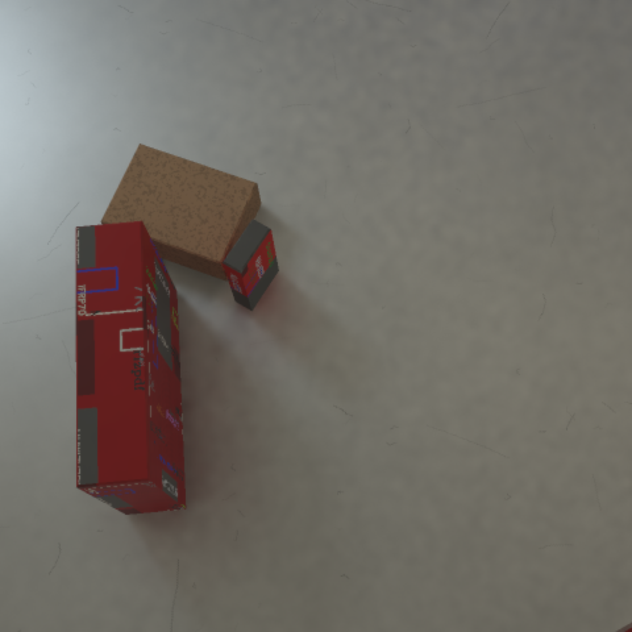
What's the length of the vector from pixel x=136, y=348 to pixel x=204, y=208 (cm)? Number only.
11

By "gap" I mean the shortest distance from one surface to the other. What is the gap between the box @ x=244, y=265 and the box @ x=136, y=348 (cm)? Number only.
3

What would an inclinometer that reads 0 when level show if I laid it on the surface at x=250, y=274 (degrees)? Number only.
90

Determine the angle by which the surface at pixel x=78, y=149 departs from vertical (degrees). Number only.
90

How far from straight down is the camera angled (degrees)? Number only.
19

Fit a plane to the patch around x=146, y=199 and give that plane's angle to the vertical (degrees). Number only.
90

